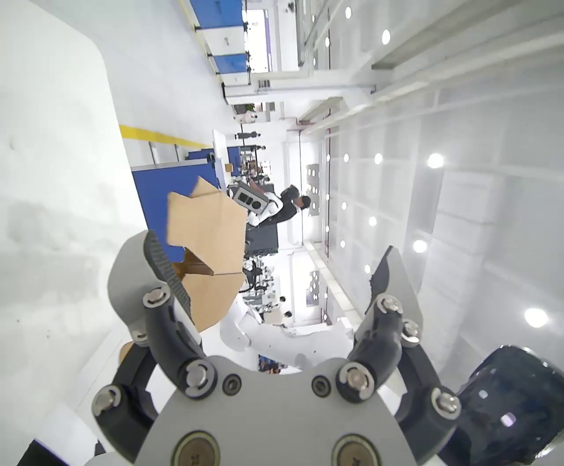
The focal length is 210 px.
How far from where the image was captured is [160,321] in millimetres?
73

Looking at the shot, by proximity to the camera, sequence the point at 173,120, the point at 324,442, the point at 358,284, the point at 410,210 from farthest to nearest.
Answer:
the point at 358,284 → the point at 410,210 → the point at 173,120 → the point at 324,442

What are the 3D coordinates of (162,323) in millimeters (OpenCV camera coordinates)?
(-39, 30, 72)

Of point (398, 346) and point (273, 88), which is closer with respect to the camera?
point (398, 346)

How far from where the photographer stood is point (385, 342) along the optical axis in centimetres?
7.0

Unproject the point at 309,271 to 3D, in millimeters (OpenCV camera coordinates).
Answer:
(1293, 1187, 7746)

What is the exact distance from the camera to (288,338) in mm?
583

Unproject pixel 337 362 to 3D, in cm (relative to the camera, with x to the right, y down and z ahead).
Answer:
(1.9, 3.8, 6.4)

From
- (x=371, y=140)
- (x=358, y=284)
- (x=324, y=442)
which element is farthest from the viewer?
(x=358, y=284)

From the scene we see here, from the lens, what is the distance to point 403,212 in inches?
233.54

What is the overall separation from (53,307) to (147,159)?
206.7 centimetres

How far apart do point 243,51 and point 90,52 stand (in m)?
5.646

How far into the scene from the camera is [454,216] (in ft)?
16.013

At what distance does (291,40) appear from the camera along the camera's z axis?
5832 mm

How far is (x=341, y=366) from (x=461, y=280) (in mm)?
6486

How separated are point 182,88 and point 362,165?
6032mm

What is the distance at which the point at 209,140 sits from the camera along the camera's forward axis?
4.260 metres

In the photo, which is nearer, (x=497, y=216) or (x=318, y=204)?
(x=497, y=216)

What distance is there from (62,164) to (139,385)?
459mm

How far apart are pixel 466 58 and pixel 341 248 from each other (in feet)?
20.825

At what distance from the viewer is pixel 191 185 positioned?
3.634 feet

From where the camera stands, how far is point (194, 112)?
3480 mm

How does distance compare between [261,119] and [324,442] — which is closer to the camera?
[324,442]
